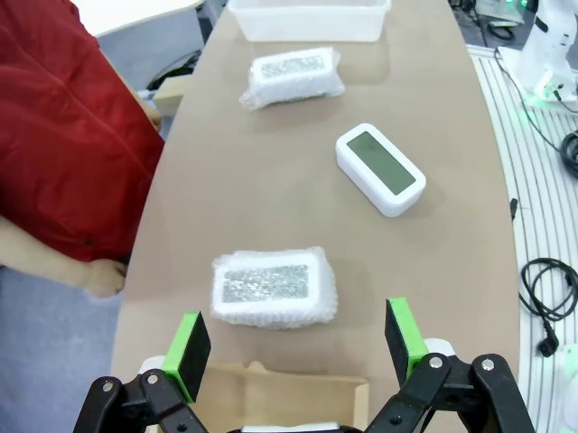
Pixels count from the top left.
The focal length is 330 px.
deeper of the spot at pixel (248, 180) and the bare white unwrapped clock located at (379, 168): the spot at pixel (248, 180)
